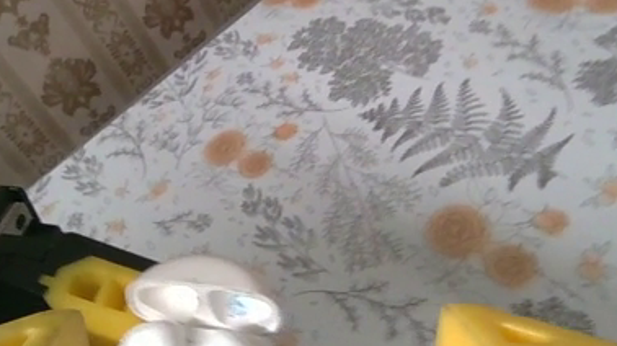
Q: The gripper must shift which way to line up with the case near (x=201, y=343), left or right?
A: Left
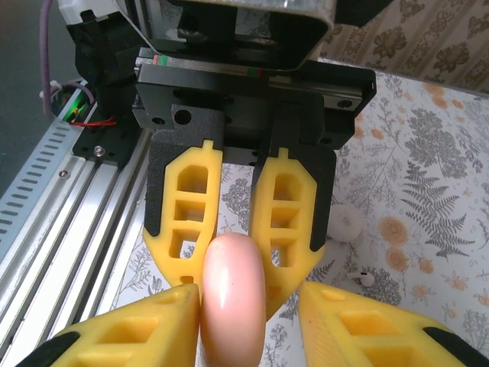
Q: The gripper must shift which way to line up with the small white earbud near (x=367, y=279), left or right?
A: Right
